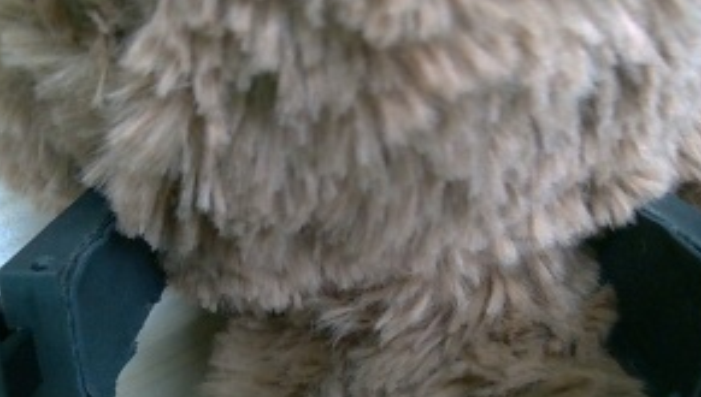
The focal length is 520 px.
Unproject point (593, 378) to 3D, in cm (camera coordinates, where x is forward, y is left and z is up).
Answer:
(8.2, -3.6, -2.7)

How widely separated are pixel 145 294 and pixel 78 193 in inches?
0.77

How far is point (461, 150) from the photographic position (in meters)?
0.066

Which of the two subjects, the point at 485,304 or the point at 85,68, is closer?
the point at 85,68

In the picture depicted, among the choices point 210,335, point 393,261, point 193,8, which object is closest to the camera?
point 193,8

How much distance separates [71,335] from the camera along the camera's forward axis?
6.5 centimetres

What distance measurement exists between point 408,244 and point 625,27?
0.038 m

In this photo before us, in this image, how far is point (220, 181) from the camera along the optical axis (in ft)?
0.221

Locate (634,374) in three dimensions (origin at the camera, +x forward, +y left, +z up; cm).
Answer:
(8.2, -4.2, -2.6)

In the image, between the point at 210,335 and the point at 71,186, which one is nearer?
the point at 71,186

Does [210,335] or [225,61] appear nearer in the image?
[225,61]

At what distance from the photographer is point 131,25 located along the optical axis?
2.36 inches

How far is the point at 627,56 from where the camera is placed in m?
0.064

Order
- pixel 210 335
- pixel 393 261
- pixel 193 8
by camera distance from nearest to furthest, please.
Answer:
pixel 193 8, pixel 393 261, pixel 210 335

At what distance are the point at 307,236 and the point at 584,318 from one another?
0.046 meters

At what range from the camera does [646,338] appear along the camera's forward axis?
80mm

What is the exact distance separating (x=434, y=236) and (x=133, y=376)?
0.082 meters

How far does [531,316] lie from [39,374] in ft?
0.232

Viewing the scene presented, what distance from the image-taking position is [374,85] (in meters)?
0.060

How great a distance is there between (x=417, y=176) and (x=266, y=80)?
23mm

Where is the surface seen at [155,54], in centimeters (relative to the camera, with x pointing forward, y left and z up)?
(5.9, 2.3, 1.7)

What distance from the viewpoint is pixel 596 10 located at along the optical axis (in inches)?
2.40

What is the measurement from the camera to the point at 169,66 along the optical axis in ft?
0.196
